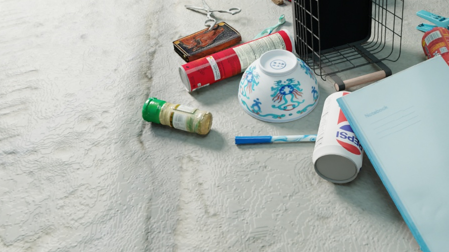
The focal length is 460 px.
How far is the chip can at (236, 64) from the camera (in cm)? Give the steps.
Opposite edges: (181, 80), (291, 38)
Real size parallel to the image plane ≈ 21.7 cm
Size in pixels = √((291 − 181)² + (80 − 38)²) = 118 px
Depth = focal length × real size ÷ size in pixels = 460 × 21.7 ÷ 118 = 84.6 cm
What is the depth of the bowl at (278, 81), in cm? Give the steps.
Opposite edges: (238, 86), (318, 86)
Real size parallel to the image plane ≈ 13.7 cm
Size in pixels = 318 − 238 = 80 px
Depth = focal length × real size ÷ size in pixels = 460 × 13.7 ÷ 80 = 78.8 cm
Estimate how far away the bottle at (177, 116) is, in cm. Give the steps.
Opposite edges: (142, 107), (211, 124)
Real size parallel to the image plane ≈ 11.5 cm
Size in pixels = √((211 − 142)² + (124 − 107)²) = 71 px
Depth = focal length × real size ÷ size in pixels = 460 × 11.5 ÷ 71 = 74.5 cm
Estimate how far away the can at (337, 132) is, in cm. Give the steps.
Opposite edges: (343, 91), (336, 183)
Real size parallel to the image plane ≈ 13.8 cm
Size in pixels = √((343 − 336)² + (183 − 91)²) = 92 px
Depth = focal length × real size ÷ size in pixels = 460 × 13.8 ÷ 92 = 69.0 cm
